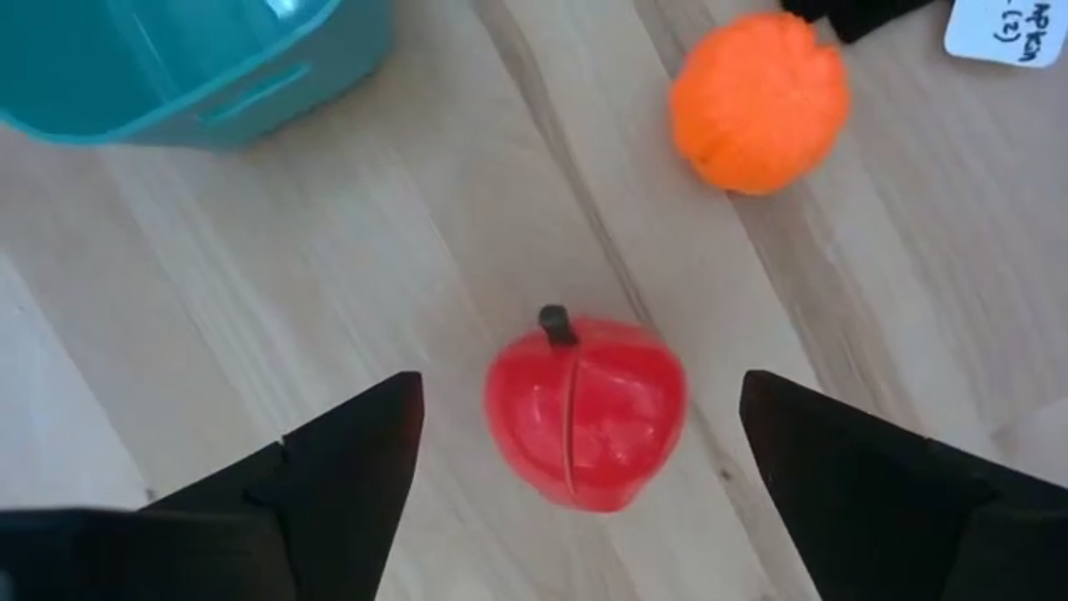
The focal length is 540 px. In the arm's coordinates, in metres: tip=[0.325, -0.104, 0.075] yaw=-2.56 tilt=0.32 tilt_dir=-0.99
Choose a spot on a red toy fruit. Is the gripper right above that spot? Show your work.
Red toy fruit: at (588, 381)
Where the gripper would land: (577, 373)
Gap right in the picture: about 0.003 m
Gap up in the picture: about -0.002 m
Picture right, in the arm's axes = (cos(yaw), sin(yaw)) = (cos(-2.56), sin(-2.56)) = (-0.836, -0.549)
Picture up, in the arm's axes = (-sin(yaw), cos(yaw)) = (0.549, -0.836)
Move = gap right * picture right + gap up * picture up = 0.003 * (-0.836, -0.549) + (-0.002) * (0.549, -0.836) = (-0.004, 0.000) m
Goal = tip + move = (0.325, -0.104) + (-0.004, 0.000) = (0.321, -0.104) m
Length of the move = sqrt((-0.004)^2 + 0.000^2) = 0.004 m
Lined up (within 0.02 m)? 0.004 < 0.02, so yes
